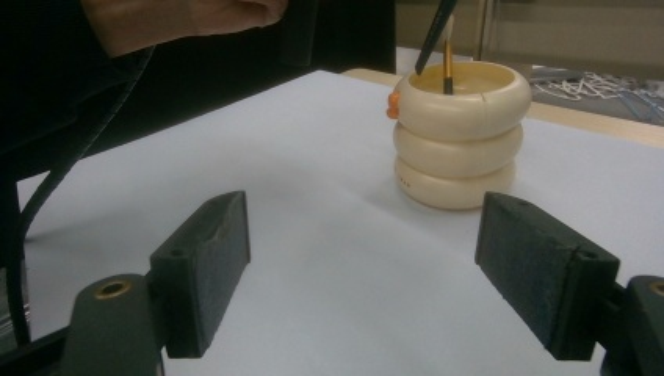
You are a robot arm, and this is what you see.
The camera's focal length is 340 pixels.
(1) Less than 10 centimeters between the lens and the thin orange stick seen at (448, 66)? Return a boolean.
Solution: false
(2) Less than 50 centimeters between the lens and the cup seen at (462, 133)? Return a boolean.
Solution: true
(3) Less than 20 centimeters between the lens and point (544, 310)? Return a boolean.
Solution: true
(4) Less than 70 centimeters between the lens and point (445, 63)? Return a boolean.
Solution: true
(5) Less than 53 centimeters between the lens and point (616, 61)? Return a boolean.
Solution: false
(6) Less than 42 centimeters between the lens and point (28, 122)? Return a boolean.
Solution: true
